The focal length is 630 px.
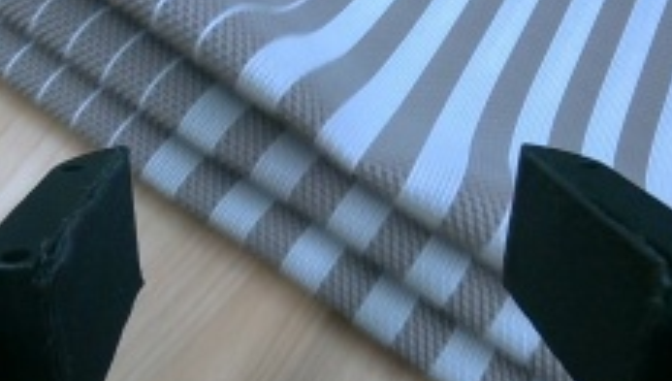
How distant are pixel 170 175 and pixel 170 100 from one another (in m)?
0.02

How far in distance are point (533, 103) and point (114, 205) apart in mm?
170

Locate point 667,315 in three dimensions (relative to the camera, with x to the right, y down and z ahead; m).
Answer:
(0.039, 0.015, 0.078)

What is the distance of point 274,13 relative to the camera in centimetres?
21.0

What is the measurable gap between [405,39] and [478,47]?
0.094ft

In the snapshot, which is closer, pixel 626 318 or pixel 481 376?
pixel 626 318

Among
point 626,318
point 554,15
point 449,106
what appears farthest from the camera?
point 554,15

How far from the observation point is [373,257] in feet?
0.51

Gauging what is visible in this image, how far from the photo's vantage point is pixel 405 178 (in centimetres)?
14.7

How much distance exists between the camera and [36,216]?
0.269 feet

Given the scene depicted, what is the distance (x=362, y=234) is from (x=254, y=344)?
1.62 inches

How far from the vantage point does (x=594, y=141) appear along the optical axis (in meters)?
0.22

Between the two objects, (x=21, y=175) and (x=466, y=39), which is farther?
(x=466, y=39)

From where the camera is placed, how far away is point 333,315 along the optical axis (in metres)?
0.17

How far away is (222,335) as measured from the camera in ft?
0.53

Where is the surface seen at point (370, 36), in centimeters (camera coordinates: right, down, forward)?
(1.2, -5.4, 22.4)

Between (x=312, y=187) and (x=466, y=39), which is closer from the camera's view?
(x=312, y=187)

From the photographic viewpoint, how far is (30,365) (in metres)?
0.07

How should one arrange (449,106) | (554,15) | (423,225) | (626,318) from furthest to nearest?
(554,15)
(449,106)
(423,225)
(626,318)

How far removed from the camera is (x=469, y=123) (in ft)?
0.69

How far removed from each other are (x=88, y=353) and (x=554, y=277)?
0.07 meters

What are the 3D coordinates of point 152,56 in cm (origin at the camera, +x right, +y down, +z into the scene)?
(-4.8, -3.5, 16.3)

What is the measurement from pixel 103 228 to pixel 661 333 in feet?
0.25
